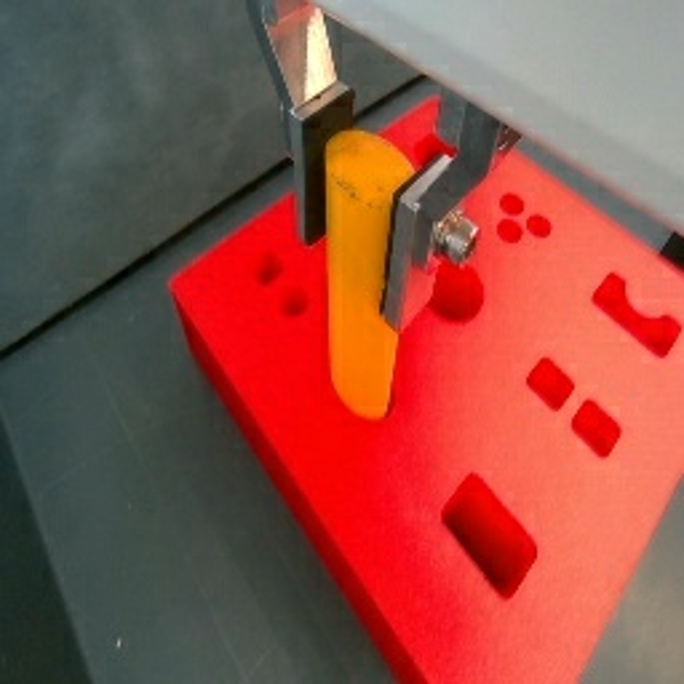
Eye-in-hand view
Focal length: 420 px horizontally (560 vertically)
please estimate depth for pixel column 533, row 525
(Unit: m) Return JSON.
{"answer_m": 0.175}
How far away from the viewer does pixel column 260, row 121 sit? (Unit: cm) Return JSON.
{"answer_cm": 34.2}
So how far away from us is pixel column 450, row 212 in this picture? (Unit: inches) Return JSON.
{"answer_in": 4.3}
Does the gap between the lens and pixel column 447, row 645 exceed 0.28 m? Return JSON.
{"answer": false}
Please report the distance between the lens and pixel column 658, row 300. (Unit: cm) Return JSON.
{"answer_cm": 23.2}
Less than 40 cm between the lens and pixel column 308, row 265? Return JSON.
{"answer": true}
